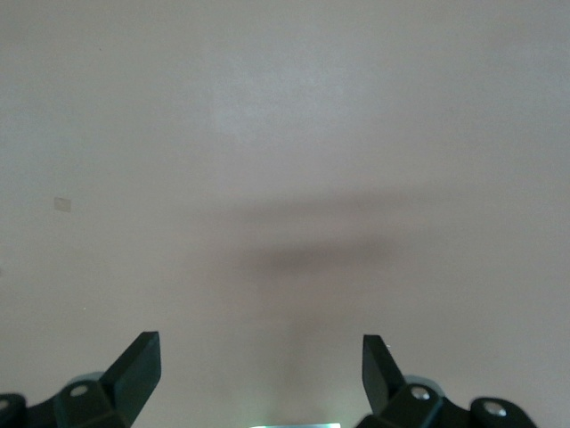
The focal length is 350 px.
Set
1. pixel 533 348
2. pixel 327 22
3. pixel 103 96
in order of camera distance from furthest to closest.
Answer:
pixel 533 348 → pixel 103 96 → pixel 327 22

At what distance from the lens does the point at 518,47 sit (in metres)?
0.514

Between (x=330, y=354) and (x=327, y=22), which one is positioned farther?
(x=330, y=354)

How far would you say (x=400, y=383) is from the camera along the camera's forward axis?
0.115 metres

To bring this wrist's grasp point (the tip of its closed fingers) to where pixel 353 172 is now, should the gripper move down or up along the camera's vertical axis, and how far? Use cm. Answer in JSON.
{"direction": "up", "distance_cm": 12.9}

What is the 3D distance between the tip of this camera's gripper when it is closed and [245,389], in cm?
56.5

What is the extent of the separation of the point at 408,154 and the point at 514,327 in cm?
37.0

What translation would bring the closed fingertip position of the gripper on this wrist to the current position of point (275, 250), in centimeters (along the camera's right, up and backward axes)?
(-0.9, 0.0, -42.9)

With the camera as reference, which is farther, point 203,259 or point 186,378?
point 186,378

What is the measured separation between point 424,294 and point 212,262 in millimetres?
375

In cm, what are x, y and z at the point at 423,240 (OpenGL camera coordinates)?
(23.0, -4.2, -58.2)

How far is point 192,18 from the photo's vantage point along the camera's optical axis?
519 mm

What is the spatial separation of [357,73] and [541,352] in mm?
591

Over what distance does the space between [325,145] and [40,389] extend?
0.715 metres

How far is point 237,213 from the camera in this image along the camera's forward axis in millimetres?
581

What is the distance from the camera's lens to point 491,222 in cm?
57.1

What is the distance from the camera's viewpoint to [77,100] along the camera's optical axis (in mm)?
550

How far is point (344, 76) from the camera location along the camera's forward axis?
0.530 meters

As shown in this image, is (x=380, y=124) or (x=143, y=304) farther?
(x=143, y=304)

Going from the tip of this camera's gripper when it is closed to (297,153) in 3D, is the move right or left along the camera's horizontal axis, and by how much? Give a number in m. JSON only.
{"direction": "right", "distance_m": 0.028}

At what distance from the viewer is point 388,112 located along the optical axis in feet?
1.771

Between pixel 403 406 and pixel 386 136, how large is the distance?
19.62 inches

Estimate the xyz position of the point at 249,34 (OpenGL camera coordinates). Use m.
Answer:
(-0.057, 0.275, -0.522)

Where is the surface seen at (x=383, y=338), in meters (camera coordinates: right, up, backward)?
(0.174, -0.223, -0.622)

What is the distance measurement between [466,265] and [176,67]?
0.578 metres

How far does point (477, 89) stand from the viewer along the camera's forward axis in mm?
528

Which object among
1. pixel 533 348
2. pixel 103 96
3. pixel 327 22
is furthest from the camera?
pixel 533 348
